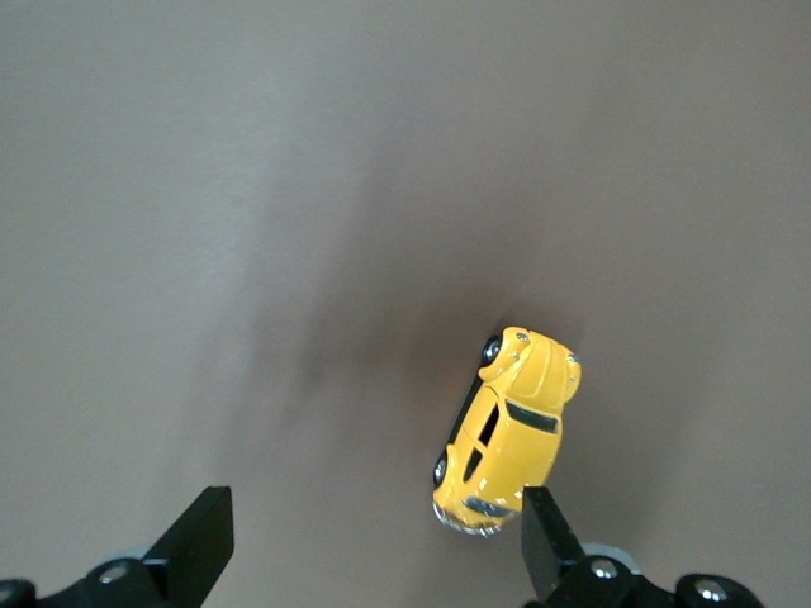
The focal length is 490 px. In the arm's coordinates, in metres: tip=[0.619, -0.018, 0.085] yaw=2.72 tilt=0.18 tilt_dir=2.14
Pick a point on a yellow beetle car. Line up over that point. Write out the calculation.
Yellow beetle car: at (502, 446)
Where the gripper would land: (363, 397)
Error right in the picture ≈ 0.063 m
Error up in the picture ≈ -0.016 m
Picture right, in the arm's axes = (cos(yaw), sin(yaw)) = (cos(2.72), sin(2.72)) = (-0.912, 0.409)
Picture up, in the arm's axes = (-sin(yaw), cos(yaw)) = (-0.409, -0.912)
Move = error right · picture right + error up · picture up = 0.063 · (-0.912, 0.409) + (-0.016) · (-0.409, -0.912) = (-0.051, 0.040) m
New position = tip + move = (0.619, -0.018) + (-0.051, 0.040) = (0.568, 0.022) m
Distance to move = √((-0.051)² + 0.040²) = 0.065 m
Lined up to begin with (within 0.02 m)? 0.065 ≥ 0.02, so no
